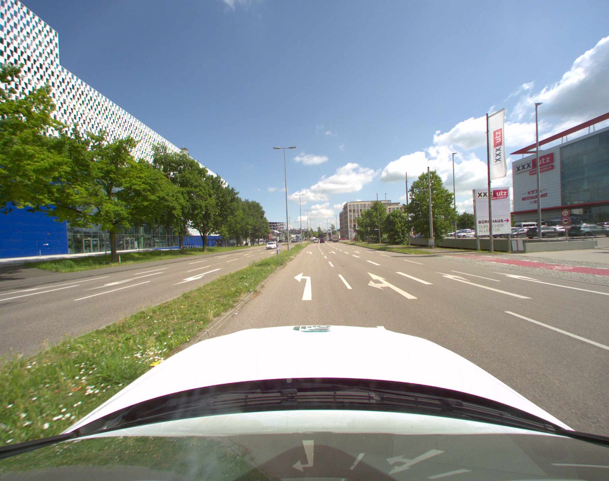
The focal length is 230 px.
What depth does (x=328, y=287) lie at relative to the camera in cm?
740

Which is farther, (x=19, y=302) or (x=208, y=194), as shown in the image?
(x=208, y=194)

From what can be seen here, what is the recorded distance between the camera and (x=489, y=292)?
6.52m

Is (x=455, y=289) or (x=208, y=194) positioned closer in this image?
(x=455, y=289)

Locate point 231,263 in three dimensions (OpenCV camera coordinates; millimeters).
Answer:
(-5940, 1868, 17588)

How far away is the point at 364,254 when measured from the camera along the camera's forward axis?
931 inches

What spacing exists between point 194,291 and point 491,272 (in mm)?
12644

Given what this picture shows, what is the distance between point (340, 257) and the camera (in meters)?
19.8

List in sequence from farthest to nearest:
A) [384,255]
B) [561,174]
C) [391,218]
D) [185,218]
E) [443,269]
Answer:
[561,174] → [391,218] → [185,218] → [384,255] → [443,269]

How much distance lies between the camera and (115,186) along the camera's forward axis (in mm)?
21212

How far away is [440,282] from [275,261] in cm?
812

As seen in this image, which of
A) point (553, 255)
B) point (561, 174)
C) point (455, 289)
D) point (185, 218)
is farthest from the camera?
point (561, 174)

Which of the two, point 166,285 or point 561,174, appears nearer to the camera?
point 166,285

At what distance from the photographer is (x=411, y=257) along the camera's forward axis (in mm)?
19161

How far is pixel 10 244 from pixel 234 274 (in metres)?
36.4

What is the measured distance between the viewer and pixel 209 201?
1416 inches

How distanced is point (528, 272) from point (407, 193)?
26441 millimetres

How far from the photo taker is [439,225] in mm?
27761

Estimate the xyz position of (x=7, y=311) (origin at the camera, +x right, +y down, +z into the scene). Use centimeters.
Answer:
(-823, 194, 623)

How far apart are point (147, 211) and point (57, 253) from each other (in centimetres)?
1935

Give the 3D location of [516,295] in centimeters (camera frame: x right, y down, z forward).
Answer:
(559, 151, 614)

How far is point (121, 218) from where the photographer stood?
2164 cm

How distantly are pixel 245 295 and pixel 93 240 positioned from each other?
45994mm
